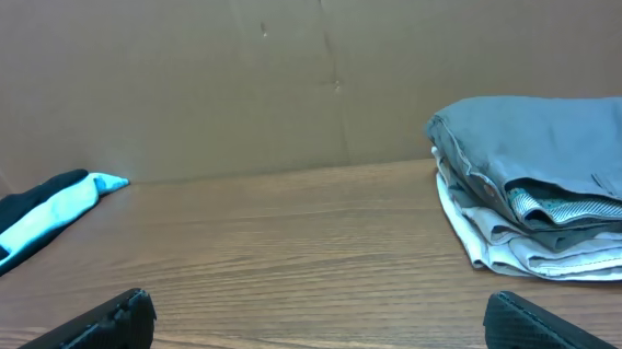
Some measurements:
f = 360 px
Is the distance from the camera to the spot at x=189, y=258 greater than the distance to the spot at x=302, y=144? nope
how far the spot at x=569, y=342 from the spot at x=485, y=30
(Unit: inches) No need to be exact. 22
Tell me which of the spot at x=21, y=243 and the spot at x=588, y=297 sits nearer to the lens. spot at x=588, y=297
